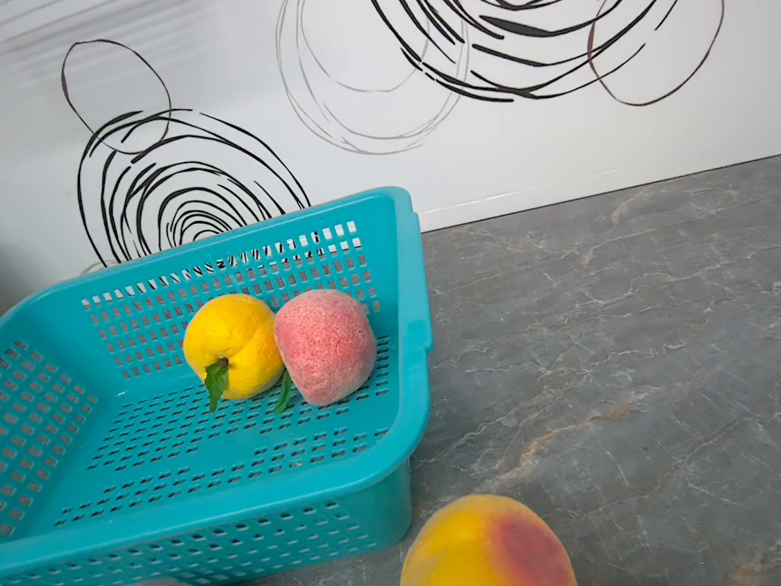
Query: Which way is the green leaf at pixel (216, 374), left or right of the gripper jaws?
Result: left
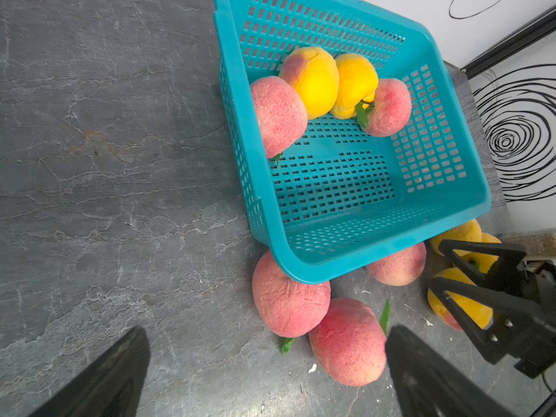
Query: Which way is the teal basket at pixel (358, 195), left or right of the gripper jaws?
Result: right
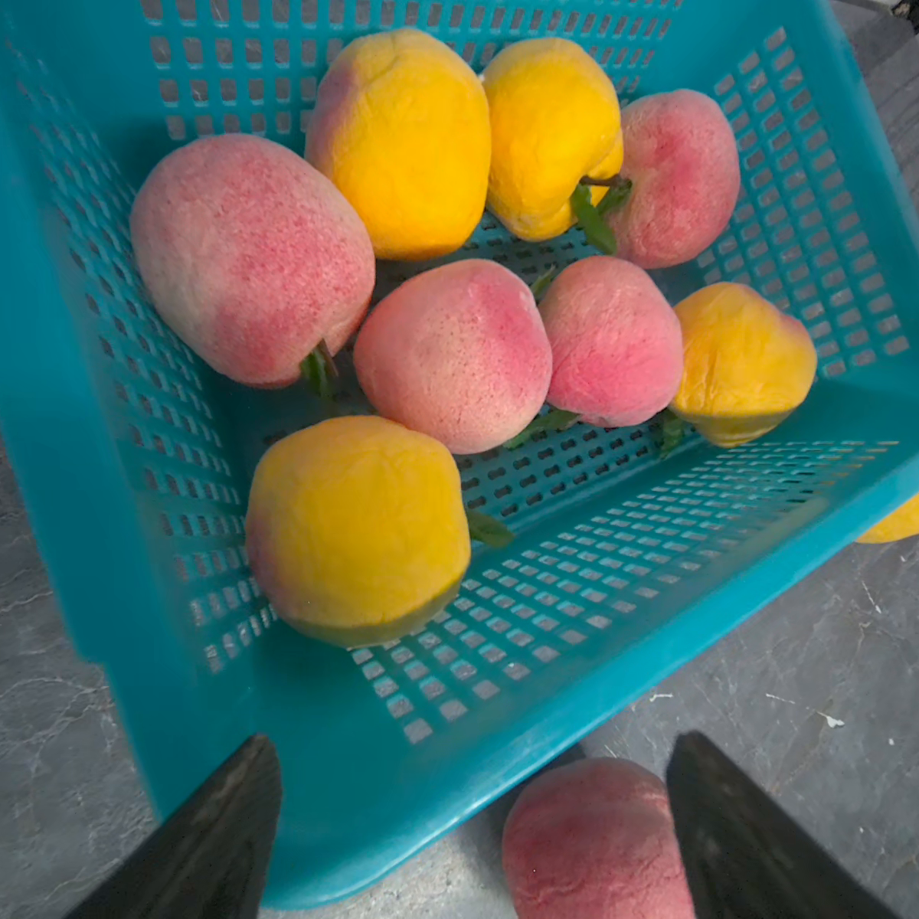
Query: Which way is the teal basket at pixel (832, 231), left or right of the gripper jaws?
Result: right
